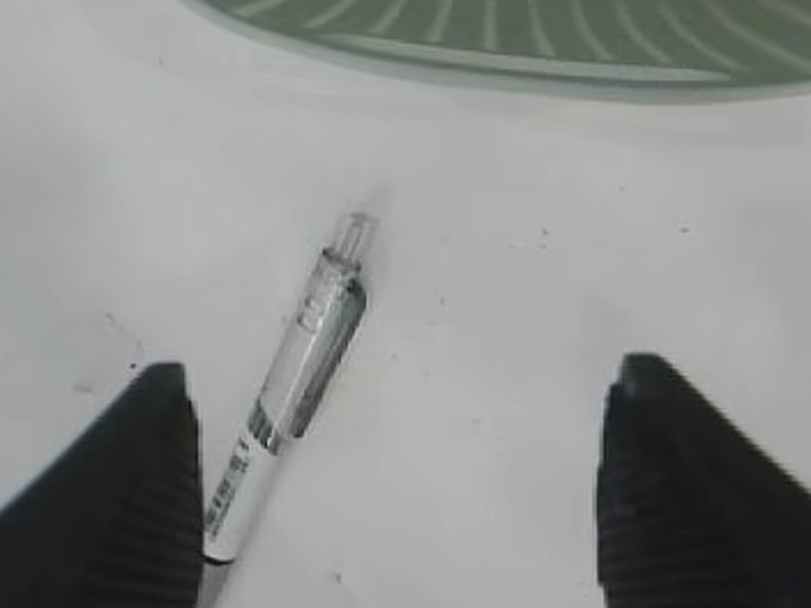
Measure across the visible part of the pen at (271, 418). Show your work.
True size ~ 1.5 cm
Edge pixels: (251, 409), (303, 433)
Apparent size = sqrt((303 - 251)**2 + (433 - 409)**2) = 57 px
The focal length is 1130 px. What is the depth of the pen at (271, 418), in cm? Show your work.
Depth = focal length * true size / apparent size = 1130 * 1.5 / 57 = 29.7 cm
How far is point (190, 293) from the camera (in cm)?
28.9
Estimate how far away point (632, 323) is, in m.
0.283
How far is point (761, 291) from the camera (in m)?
0.280
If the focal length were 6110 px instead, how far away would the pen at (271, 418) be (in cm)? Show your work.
Depth = focal length * true size / apparent size = 6110 * 1.5 / 57 = 160.8 cm
